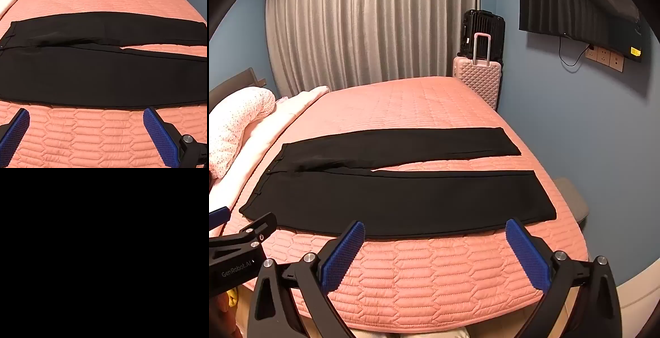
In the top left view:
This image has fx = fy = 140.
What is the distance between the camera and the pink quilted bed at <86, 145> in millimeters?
299 mm
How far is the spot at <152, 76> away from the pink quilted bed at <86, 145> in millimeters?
248 mm
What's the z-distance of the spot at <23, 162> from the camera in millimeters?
268 mm
